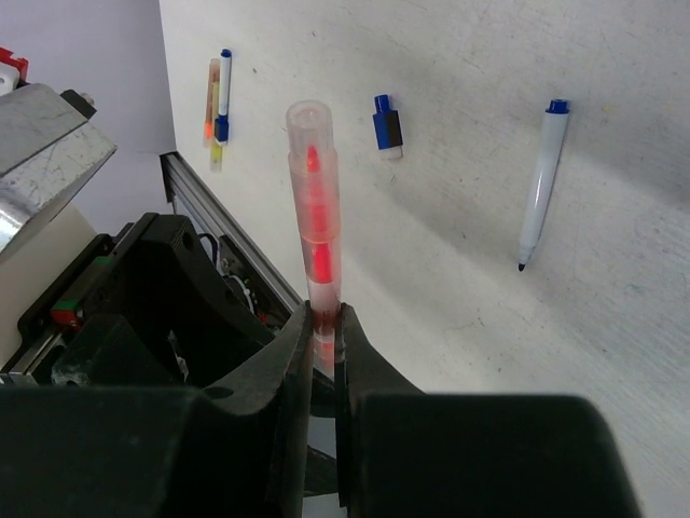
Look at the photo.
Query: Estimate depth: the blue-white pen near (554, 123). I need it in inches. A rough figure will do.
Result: ~8 inches.
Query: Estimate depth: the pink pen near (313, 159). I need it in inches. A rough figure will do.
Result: ~4 inches.
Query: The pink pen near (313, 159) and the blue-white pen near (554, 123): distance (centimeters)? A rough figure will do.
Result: ~15 centimeters.
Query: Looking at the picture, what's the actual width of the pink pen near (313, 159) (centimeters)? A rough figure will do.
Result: ~1 centimeter.
